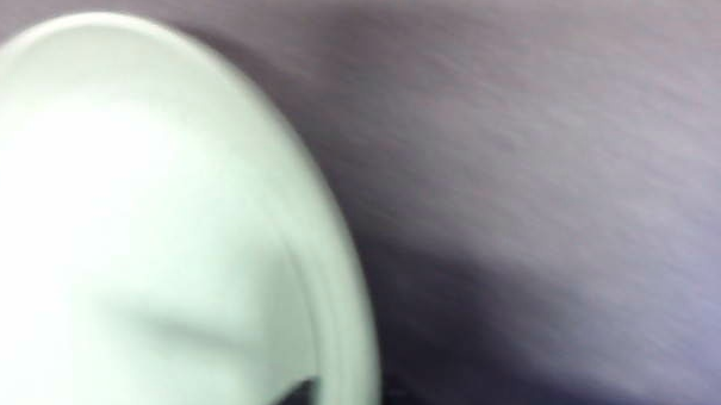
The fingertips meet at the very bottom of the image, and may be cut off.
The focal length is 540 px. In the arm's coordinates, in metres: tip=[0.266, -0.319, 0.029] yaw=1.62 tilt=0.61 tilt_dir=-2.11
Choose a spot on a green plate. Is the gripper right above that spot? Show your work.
Green plate: pixel (137, 260)
Where the gripper would land: (354, 390)
Offset right in the image ~ -0.075 m
Offset up in the image ~ 0.034 m
Image right, in the arm's axes = (cos(yaw), sin(yaw)) = (cos(1.62), sin(1.62)) = (-0.049, 0.999)
Image up, in the arm's axes = (-sin(yaw), cos(yaw)) = (-0.999, -0.049)
Move = offset right * image right + offset up * image up = -0.075 * (-0.049, 0.999) + 0.034 * (-0.999, -0.049) = (-0.030, -0.077) m
Goal = tip + move = (0.266, -0.319) + (-0.030, -0.077) = (0.236, -0.396) m
Distance to move = sqrt((-0.030)**2 + (-0.077)**2) = 0.083 m
Lined up (within 0.02 m)? 0.083 >= 0.02, so no
